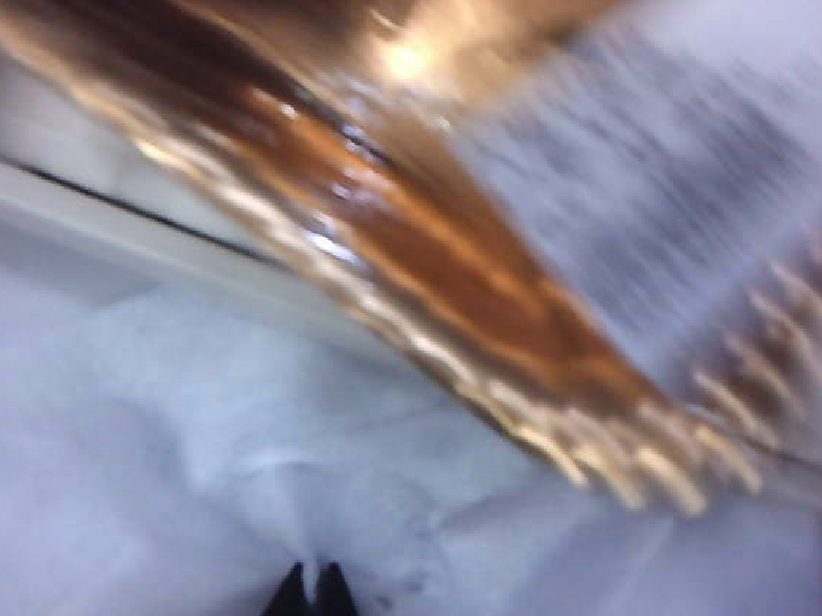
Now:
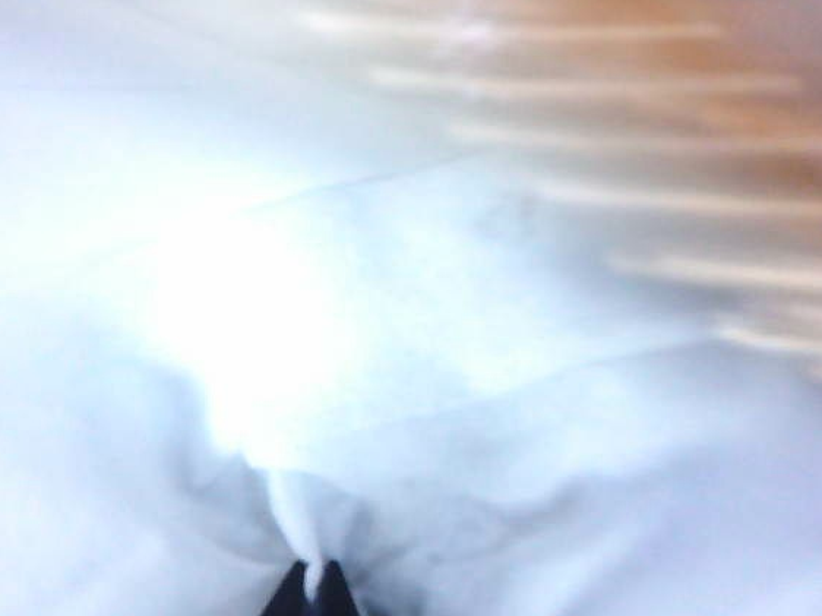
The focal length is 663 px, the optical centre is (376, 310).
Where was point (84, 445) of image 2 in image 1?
out of view
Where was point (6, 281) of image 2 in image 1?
out of view
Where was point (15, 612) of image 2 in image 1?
out of view
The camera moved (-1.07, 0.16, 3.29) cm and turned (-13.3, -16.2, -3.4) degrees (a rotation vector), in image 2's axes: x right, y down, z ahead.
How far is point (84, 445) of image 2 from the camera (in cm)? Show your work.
Same point in image 1: out of view, so can't triangulate
Depth by eye: about 10.8 cm
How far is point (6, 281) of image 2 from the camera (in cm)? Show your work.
Same point in image 1: out of view, so can't triangulate
Depth by eye: about 11.2 cm
